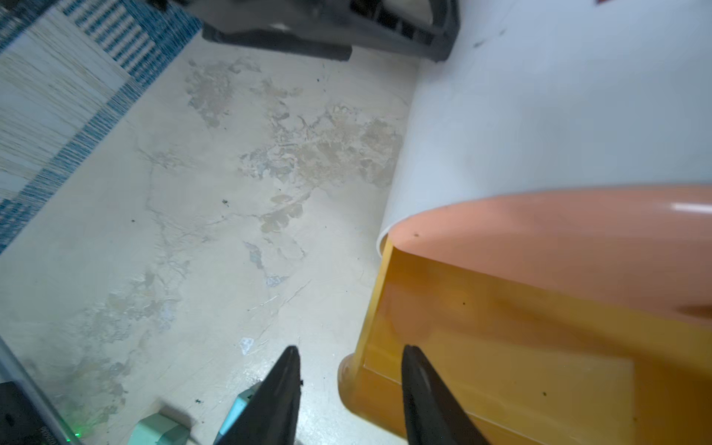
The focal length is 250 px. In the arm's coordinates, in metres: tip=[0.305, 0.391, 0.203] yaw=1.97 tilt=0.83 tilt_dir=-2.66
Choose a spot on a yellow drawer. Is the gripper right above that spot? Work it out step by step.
Yellow drawer: at (501, 346)
Where the gripper would land: (369, 337)
Offset right in the image ≈ 0.090 m
Offset up in the image ≈ 0.000 m
Image right, in the arm's axes = (cos(yaw), sin(yaw)) = (cos(1.97), sin(1.97)) = (-0.389, 0.921)
Image up, in the arm's axes = (-sin(yaw), cos(yaw)) = (-0.921, -0.389)
Move = offset right · image right + offset up · image up = 0.090 · (-0.389, 0.921) + 0.000 · (-0.921, -0.389) = (-0.035, 0.083) m
Goal = tip + move = (0.305, 0.391) + (-0.035, 0.083) = (0.270, 0.474) m
Length of the move = √((-0.035)² + 0.083²) = 0.090 m
Lined up (within 0.02 m)? 0.090 ≥ 0.02, so no
